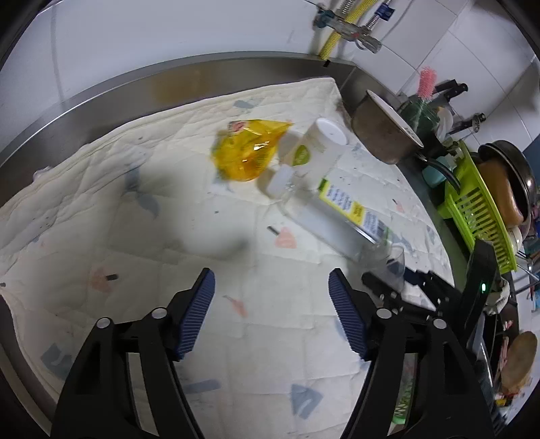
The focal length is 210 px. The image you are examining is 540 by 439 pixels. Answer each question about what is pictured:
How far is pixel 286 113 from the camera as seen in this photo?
0.354 metres

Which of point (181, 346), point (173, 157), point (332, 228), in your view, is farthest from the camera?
point (332, 228)

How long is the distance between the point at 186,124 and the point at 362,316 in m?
0.264

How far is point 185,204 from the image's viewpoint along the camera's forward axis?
0.215 metres

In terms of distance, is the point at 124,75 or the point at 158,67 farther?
the point at 158,67

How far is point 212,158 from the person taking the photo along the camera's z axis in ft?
0.836

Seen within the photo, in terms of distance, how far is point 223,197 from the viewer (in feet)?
0.772

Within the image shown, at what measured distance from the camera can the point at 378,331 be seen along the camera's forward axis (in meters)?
0.066

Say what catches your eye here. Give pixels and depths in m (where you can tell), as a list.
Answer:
- clear cup (387, 263)
- green dish rack (480, 216)
- bottle (330, 209): 0.217 m
- cloth (100, 209): 0.171 m

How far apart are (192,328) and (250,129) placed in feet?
0.696

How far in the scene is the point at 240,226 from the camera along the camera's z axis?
0.745ft

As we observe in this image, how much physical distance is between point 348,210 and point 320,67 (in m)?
0.332

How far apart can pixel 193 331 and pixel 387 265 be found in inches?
8.43

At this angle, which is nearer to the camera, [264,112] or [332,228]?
[332,228]

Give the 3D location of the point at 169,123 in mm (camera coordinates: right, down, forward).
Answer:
(-118, -109, 202)

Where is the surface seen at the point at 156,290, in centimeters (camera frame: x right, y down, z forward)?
(-10.9, 6.8, 16.6)

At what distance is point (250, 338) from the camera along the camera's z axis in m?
0.177

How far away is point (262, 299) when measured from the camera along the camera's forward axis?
0.200 m
